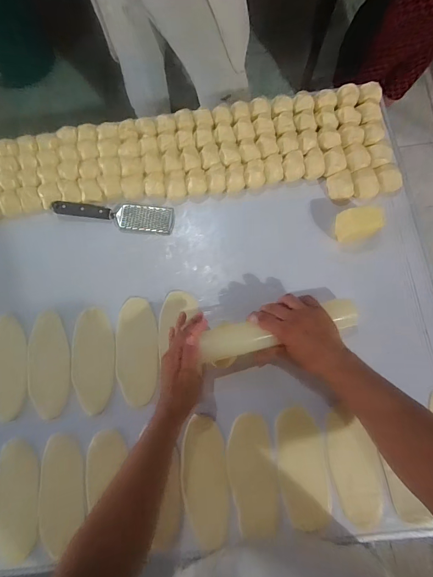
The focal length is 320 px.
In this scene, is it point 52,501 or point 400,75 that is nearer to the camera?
point 52,501

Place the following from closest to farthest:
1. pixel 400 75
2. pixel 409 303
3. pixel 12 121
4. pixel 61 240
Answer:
pixel 409 303, pixel 61 240, pixel 400 75, pixel 12 121

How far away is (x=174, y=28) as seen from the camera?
33.46 inches

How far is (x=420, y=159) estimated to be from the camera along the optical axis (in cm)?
152.8

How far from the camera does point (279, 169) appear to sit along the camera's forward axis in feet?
1.957

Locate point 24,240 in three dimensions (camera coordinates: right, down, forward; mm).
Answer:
(-370, -92, 617)

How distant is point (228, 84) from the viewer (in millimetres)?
1019

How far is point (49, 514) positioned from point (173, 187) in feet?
1.968

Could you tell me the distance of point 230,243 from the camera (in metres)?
0.612

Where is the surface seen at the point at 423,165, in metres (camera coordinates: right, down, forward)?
(0.984, -0.587, 1.522)

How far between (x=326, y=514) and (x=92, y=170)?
72.3cm

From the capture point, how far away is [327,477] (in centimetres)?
50.7

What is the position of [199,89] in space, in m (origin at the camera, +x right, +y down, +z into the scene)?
(-0.056, -0.646, 1.038)

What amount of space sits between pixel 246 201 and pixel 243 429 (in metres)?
0.409

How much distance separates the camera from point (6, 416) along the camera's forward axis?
57.0cm

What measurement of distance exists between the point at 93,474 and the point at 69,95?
1777mm

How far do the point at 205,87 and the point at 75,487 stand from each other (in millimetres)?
1117

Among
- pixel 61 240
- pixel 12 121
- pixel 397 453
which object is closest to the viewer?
pixel 397 453

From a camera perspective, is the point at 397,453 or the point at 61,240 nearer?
the point at 397,453

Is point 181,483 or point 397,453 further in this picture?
point 181,483

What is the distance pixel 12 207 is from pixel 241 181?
44.7cm

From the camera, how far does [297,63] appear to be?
145.0 centimetres

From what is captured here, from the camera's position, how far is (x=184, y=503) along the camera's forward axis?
515 mm
